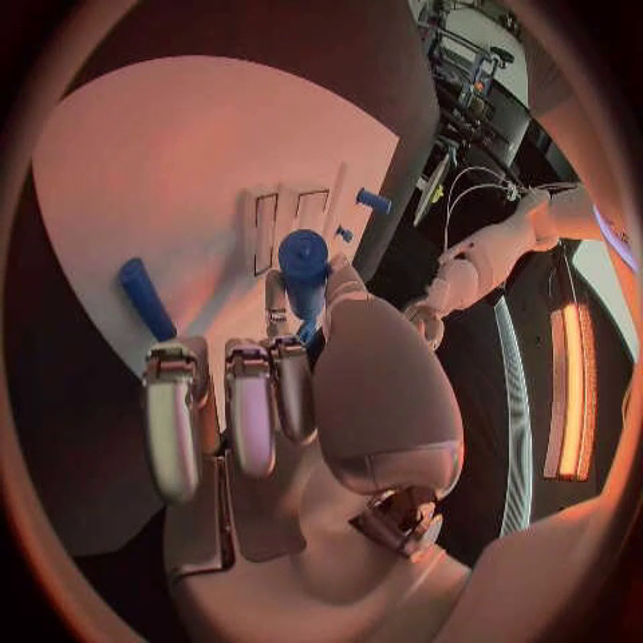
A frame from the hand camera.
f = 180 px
### Checking: how far is pixel (x=212, y=347) from my camera right now, in mm? No need to be exact. Format: JSON
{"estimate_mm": 161}

### Pixel (x=202, y=204) — depth, in mm? No need to be exact. Format: JSON
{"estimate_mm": 85}

### Please report the distance between the lens and pixel (x=209, y=279). (Unit: mm) No need to be exact. Format: JSON
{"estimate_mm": 119}

### What's the camera depth reading for pixel (x=217, y=312), in mm? No need to be exact. Format: JSON
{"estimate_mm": 144}

### From the viewpoint of this shot, is pixel (x=233, y=166) under 38 millimetres away? Format: JSON
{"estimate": false}

